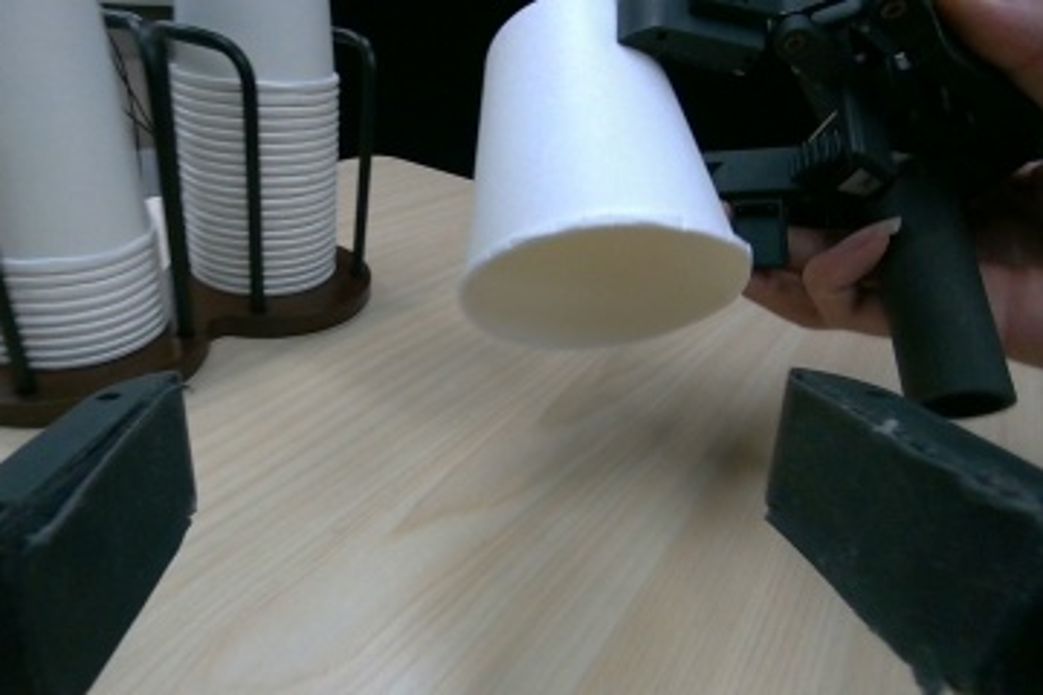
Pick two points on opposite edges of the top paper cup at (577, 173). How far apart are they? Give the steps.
True size: about 6.1 cm
Opposite edges: (476, 173), (705, 173)
Size in the image = 705 - 476 = 229 px
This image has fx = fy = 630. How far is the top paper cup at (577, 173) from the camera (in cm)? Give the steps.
Distance from the camera = focal length * true size / size in the image = 630 * 6.1 / 229 = 16.8 cm
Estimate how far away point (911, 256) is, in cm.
18.5
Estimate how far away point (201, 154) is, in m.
0.277
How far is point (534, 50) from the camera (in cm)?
18.4
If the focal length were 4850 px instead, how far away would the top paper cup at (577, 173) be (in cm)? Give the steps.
Distance from the camera = focal length * true size / size in the image = 4850 * 6.1 / 229 = 129.2 cm
